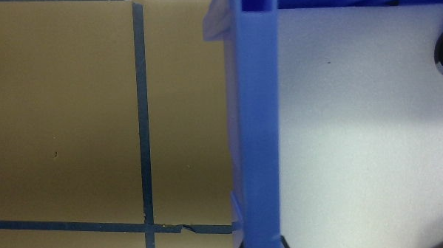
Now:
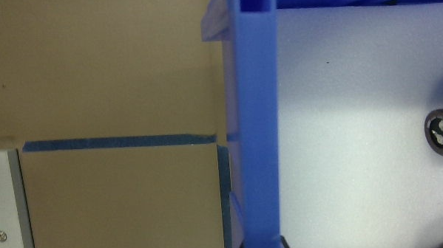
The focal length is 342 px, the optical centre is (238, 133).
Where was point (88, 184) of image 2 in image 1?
[13, 37]
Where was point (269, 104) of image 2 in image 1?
moved
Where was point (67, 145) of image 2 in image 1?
out of view
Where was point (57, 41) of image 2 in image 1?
out of view
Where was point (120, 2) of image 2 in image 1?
out of view
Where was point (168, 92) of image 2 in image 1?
out of view
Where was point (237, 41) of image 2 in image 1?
moved
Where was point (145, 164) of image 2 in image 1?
[66, 19]
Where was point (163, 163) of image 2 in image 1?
[83, 18]
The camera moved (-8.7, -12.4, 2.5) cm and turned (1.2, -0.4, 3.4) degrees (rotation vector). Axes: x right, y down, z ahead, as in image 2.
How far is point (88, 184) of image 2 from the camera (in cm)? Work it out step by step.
In image 1: (13, 37)
Lens distortion: small
Without the rotation = (13, 37) rotated by (-1.2, 0.4, -3.4) degrees = (13, 58)
Shift in y = 58 - 184 = -126 px
Pixels from centre = 58 - 133 = -75 px
Depth = (focal length * move down - pixels from centre * move ahead) / shift = (342 * (-12.4) - (-75) * 2.5) / (-126) = (-4240.8 - (-187.5)) / (-126) = -4053.3 / (-126) = 32.2 cm
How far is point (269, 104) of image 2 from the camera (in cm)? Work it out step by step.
In image 1: it moved, so can't triangulate
Estimated depth ~ 10.3 cm
